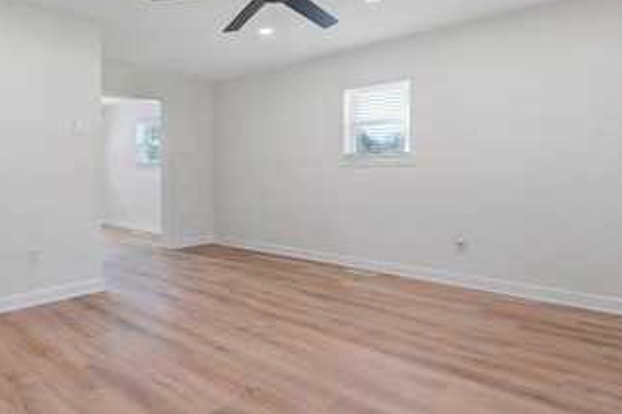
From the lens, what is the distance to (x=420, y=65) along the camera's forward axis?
15.2 feet

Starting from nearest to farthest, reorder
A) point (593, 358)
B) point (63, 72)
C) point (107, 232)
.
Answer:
point (593, 358) → point (63, 72) → point (107, 232)

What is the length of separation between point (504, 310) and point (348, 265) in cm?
182

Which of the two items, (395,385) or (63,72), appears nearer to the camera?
(395,385)

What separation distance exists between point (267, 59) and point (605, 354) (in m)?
4.13

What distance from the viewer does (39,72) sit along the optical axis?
341 cm

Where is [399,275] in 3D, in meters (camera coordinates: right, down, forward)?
(0.83, 0.67, 4.92)

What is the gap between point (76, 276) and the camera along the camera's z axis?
3.77 m

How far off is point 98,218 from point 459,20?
3751 millimetres

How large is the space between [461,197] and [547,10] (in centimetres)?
169

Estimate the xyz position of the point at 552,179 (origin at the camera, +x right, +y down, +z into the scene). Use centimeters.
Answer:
(190, -25, 404)

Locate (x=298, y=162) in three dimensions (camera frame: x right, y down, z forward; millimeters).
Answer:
(-232, -582, 5688)

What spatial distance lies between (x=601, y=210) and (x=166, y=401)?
347 centimetres

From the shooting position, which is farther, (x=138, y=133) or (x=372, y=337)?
(x=138, y=133)

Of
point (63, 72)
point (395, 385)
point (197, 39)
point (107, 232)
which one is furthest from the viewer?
point (107, 232)

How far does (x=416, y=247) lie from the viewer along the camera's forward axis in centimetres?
481

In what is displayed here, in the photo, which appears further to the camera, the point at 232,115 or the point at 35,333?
the point at 232,115

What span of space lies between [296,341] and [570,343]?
1710 mm

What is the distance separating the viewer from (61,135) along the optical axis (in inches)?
141

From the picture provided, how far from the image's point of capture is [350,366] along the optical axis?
2.67 metres

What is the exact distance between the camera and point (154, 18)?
145 inches

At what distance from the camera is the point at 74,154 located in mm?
3689

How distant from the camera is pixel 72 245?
12.3 feet
